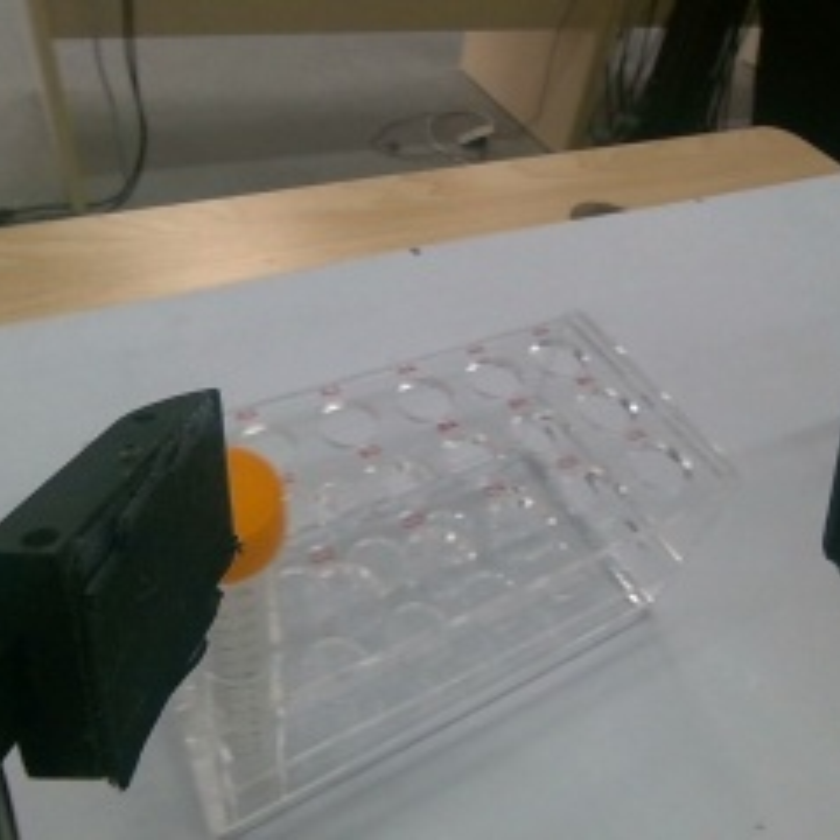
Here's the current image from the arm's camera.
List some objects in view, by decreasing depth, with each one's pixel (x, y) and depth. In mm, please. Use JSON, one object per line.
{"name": "clear plastic well plate", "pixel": [470, 519], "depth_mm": 190}
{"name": "clear tube with orange cap", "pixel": [243, 680], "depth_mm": 151}

